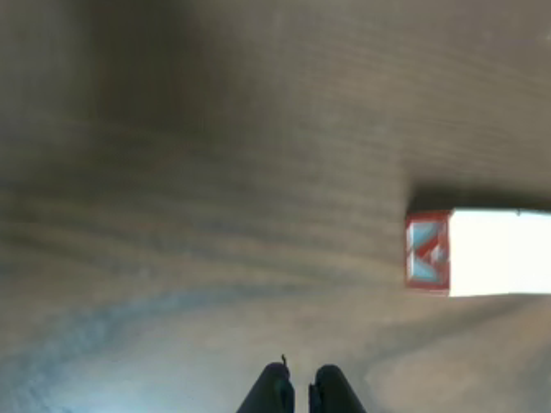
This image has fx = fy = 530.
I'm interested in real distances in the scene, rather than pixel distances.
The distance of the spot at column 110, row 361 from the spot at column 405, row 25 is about 17.2cm.
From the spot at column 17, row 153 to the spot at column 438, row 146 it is 15.8cm.
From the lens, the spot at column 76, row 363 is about 16.9cm away.
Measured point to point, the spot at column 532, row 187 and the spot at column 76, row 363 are 20.2cm apart.
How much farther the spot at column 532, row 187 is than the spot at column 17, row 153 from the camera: 7.3cm.
